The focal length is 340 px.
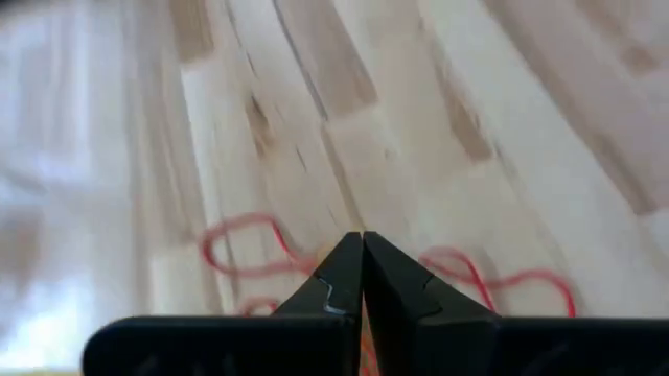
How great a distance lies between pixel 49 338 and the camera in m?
0.216

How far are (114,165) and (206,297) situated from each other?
5.32 inches

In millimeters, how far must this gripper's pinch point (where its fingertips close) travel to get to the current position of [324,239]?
88

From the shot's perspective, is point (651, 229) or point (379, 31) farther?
point (379, 31)

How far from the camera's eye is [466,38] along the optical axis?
22.0 centimetres

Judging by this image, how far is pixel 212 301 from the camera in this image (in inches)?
7.81

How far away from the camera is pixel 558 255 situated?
164 millimetres

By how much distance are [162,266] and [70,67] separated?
0.762 ft

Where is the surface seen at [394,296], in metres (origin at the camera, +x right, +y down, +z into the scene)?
(0.012, 0.021, 0.069)

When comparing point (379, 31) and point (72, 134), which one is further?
point (72, 134)

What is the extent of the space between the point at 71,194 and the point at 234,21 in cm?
18.7

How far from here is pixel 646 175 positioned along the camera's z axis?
6.60 inches

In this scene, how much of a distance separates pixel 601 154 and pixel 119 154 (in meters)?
0.317

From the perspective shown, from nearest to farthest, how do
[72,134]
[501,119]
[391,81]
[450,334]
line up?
[450,334] → [501,119] → [391,81] → [72,134]

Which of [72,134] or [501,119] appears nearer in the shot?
[501,119]

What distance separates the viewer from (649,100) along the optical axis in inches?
7.09

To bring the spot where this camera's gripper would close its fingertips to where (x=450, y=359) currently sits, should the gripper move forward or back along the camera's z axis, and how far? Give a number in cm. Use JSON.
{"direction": "back", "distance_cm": 6.3}

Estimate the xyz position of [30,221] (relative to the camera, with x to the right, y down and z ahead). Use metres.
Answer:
(-0.234, 0.024, 0.256)

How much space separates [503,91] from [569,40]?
0.052 m

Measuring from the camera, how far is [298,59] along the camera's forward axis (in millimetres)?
249

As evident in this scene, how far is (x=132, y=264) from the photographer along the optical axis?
0.221 meters

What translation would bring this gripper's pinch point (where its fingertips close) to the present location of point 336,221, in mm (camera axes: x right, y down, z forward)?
(-11, -1, 88)

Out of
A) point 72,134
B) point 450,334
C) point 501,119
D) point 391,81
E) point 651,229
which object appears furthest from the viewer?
point 72,134

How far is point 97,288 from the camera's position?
0.221 m

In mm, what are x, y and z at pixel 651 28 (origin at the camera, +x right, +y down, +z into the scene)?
(181, -93, 193)

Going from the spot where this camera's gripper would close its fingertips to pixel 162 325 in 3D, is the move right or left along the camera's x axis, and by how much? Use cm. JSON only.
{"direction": "left", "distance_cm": 2.8}

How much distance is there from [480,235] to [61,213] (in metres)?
0.292
